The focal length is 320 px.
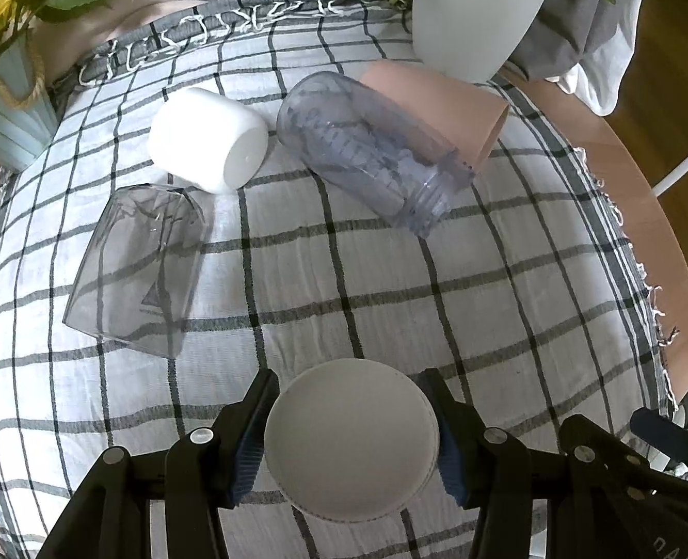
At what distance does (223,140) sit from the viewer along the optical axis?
0.547 feet

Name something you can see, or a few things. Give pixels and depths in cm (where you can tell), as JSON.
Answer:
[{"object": "clear glass", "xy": [137, 265]}, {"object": "clear jar", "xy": [372, 146]}, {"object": "pink cup", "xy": [444, 110], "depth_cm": 17.9}, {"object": "white cup", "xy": [209, 139], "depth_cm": 16.6}, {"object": "brown checked band", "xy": [351, 441]}, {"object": "white plant pot", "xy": [470, 17]}]

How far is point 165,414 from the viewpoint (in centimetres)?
15.7

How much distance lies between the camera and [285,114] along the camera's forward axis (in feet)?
0.582

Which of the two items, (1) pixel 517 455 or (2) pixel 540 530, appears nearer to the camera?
(1) pixel 517 455

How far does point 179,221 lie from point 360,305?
120mm

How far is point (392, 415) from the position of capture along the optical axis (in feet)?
0.268

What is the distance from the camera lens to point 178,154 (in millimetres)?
170

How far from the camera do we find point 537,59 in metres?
0.294

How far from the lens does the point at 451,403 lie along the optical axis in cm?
8.9

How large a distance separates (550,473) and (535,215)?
22.2cm

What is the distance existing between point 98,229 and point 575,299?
0.331 meters

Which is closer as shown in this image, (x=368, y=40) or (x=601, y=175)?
(x=601, y=175)

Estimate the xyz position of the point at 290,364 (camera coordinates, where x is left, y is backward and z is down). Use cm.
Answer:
(3.0, -17.4, 4.8)

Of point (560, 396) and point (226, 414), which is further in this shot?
point (560, 396)

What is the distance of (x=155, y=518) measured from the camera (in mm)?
130

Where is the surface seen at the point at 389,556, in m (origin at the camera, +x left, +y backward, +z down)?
(-0.027, -0.132, 0.163)

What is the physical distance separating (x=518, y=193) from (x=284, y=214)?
0.190m
